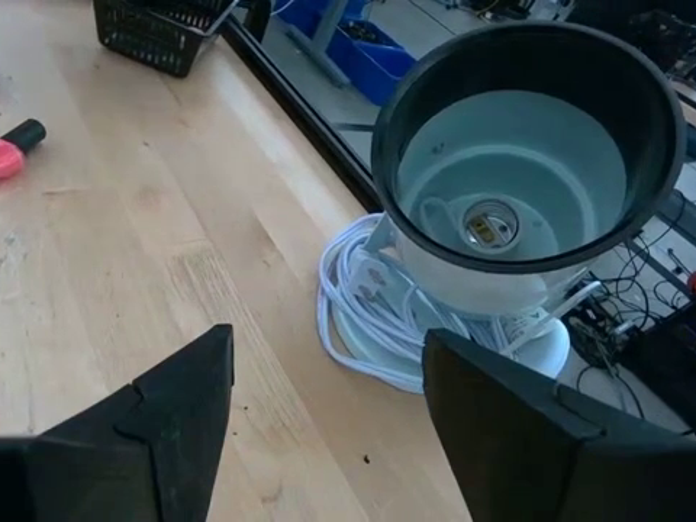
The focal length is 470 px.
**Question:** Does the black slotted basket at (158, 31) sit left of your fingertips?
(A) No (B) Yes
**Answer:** B

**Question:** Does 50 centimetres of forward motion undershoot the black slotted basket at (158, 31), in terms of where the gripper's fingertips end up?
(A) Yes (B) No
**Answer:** B

